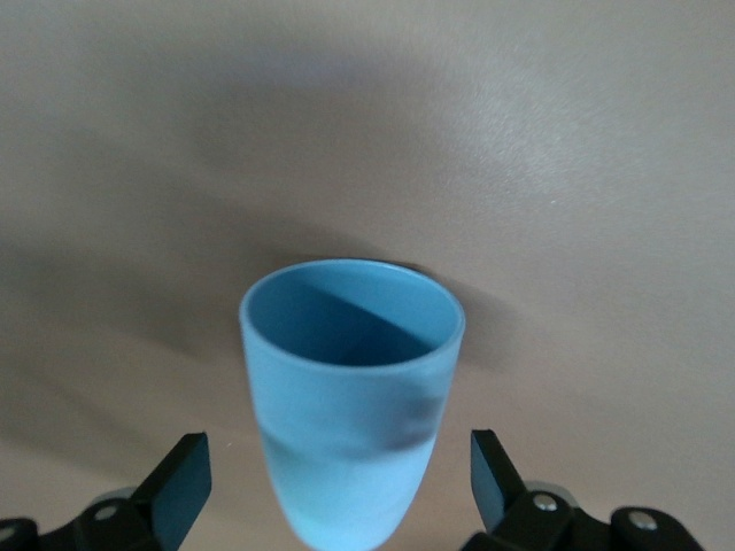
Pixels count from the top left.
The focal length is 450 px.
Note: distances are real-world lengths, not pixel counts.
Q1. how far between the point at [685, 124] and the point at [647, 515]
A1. 14.1cm

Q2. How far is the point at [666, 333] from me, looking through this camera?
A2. 19.3cm

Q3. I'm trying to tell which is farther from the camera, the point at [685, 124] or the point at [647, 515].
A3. the point at [685, 124]

